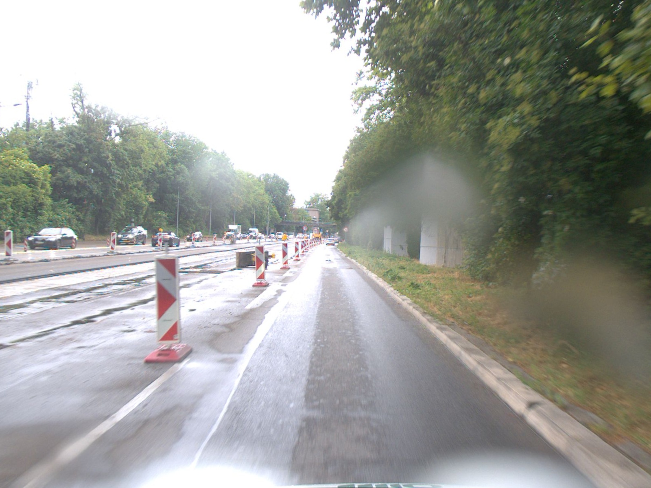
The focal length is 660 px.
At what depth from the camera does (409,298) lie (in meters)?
15.6

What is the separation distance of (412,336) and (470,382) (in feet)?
10.4

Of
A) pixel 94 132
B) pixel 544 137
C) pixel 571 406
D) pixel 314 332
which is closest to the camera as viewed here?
pixel 571 406

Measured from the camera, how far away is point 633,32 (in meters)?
4.36

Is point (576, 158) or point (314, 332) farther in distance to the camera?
point (314, 332)

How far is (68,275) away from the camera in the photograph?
77.2ft

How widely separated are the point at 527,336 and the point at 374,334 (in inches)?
94.6

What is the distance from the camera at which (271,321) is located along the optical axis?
1241 cm

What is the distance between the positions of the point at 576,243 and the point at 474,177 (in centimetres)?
323

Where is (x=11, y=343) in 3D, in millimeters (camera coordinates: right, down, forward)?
(-4436, 1334, 9510)

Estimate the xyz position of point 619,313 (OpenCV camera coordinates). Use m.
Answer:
(3.65, 0.82, 8.00)

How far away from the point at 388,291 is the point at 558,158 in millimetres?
10218

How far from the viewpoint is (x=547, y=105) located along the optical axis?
7664mm

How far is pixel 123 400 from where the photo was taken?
20.4 feet

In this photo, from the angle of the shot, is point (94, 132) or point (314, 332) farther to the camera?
point (94, 132)

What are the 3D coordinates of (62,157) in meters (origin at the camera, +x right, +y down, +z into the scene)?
(-23.78, -7.46, 60.54)

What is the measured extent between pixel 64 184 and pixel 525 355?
61.1 meters

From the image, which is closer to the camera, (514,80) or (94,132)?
(514,80)

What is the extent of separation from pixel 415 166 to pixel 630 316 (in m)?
24.9

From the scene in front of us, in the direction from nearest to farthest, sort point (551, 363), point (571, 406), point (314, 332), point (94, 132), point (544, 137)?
point (571, 406) → point (551, 363) → point (544, 137) → point (314, 332) → point (94, 132)

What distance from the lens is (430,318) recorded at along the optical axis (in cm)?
1165

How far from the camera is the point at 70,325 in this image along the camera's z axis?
11.3 metres

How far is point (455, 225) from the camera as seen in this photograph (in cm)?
1315
